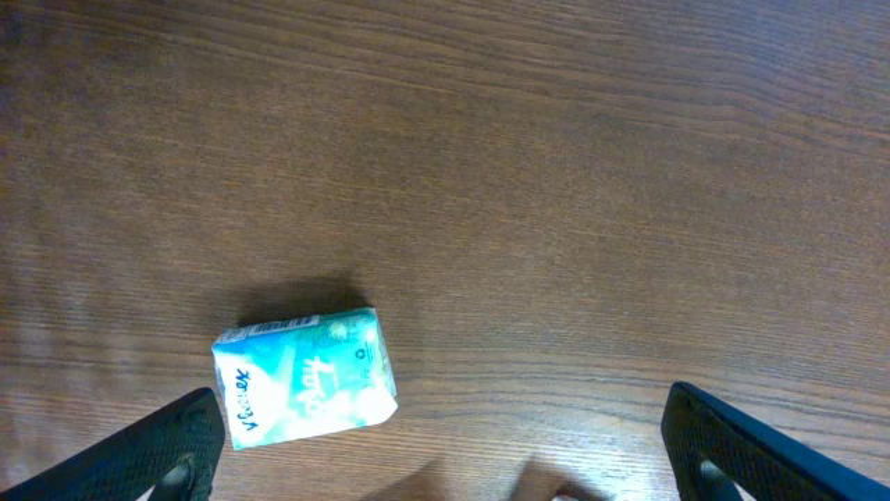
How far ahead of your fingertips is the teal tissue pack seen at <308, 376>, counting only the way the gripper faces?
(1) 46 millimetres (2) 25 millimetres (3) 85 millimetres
3

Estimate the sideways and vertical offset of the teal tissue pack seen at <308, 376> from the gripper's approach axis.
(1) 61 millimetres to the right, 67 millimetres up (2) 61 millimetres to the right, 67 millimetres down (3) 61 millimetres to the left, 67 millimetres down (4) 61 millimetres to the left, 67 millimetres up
3

